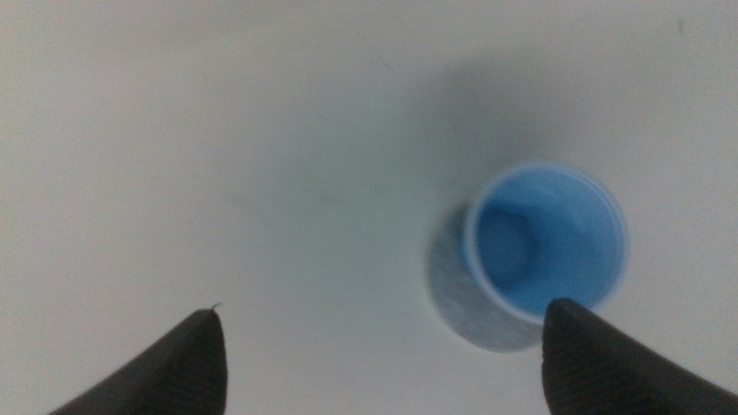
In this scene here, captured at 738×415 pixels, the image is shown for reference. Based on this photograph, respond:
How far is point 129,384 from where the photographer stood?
0.083m

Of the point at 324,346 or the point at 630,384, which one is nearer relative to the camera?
the point at 630,384

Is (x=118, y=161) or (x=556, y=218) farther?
(x=118, y=161)

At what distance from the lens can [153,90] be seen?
1.002 ft

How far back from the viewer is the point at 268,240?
29.0 centimetres

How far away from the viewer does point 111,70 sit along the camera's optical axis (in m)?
0.307

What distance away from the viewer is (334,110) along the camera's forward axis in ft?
0.992

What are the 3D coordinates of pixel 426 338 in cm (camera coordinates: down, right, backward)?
(7.0, 2.8, -28.5)

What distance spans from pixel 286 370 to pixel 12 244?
0.555ft

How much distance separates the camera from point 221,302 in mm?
285

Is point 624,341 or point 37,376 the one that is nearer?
point 624,341

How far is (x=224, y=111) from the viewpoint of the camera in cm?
30.1

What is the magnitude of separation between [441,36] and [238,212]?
0.157 m

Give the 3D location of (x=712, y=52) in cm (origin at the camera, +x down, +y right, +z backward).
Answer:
(-9.6, 20.4, -31.7)

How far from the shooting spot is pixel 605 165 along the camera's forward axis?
0.993 feet

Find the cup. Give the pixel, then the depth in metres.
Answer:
(544, 254), 0.279 metres

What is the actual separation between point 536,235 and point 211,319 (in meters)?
0.213
